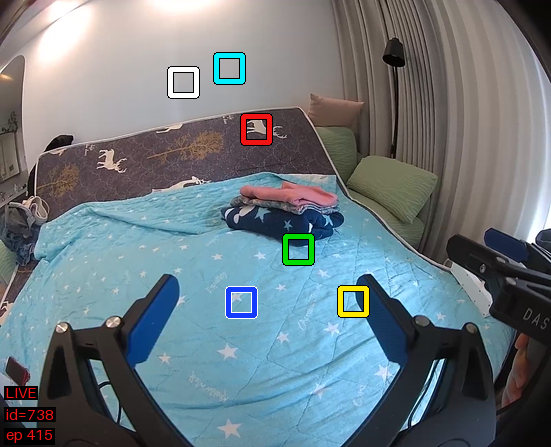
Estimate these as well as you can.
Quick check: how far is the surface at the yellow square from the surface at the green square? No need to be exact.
~21 centimetres
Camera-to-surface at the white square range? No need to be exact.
~111 centimetres
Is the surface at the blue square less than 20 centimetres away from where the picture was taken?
No
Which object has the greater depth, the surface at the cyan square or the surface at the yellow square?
The surface at the cyan square
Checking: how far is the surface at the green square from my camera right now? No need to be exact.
~54 centimetres
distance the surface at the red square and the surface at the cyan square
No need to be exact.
~51 centimetres
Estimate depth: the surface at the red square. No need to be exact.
~120 centimetres
